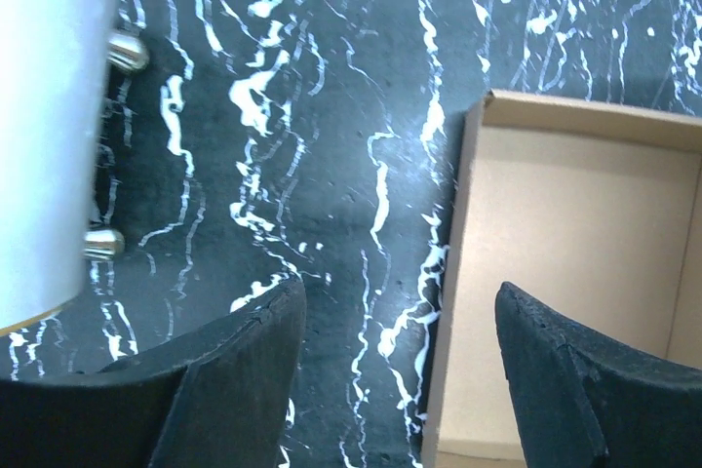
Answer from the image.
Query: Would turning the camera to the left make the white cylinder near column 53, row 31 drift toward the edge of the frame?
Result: No.
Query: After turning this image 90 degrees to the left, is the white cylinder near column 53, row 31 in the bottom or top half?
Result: Bottom.
